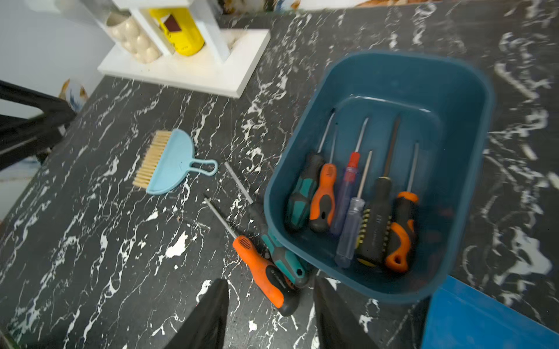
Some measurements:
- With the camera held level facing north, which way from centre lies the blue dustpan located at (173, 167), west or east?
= west
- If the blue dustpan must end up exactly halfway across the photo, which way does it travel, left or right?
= right
